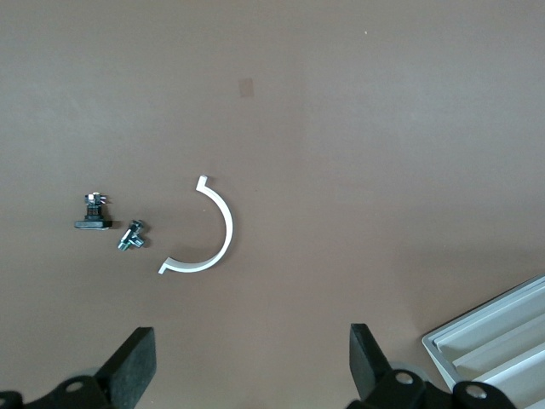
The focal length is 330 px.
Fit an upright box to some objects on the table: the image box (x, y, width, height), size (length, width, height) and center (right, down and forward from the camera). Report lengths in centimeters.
- white curved plastic part: [158, 175, 75, 99]; [19.1, 9.4, 1.6]; [-12.2, 5.4, 59.4] cm

